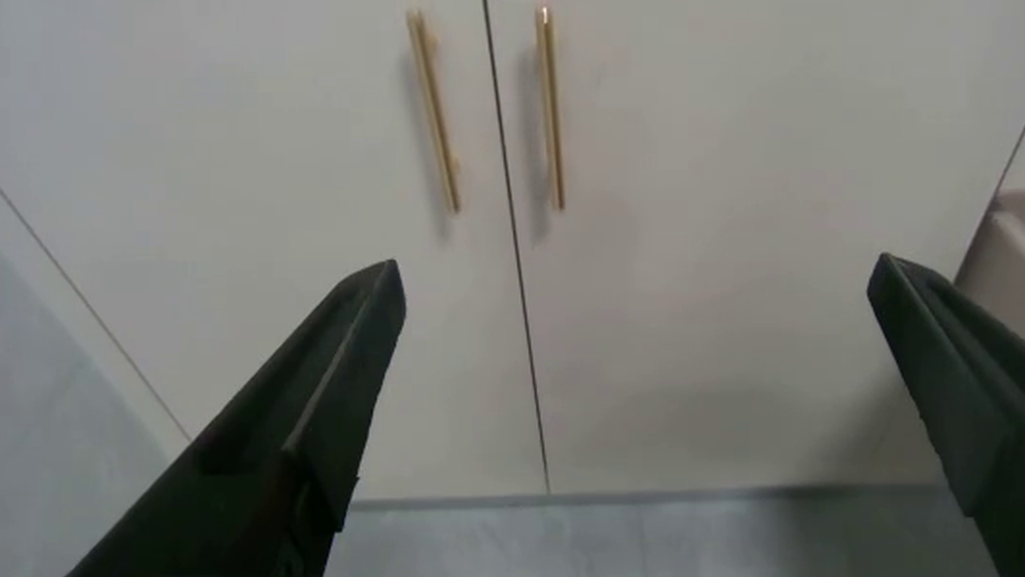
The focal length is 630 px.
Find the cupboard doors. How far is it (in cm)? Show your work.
Pixel: (500, 243)
Edges: (34, 235), (508, 218)
Size in pixels = √((508 − 34)² + (235 − 218)²) = 474 px
Physical size ≈ 37.1 cm
Depth = focal length × physical size ÷ size in pixels = 630 × 37.1 ÷ 474 = 49.3 cm
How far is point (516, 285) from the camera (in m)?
0.53
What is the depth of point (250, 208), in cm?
47.0
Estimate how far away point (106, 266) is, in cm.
50.7
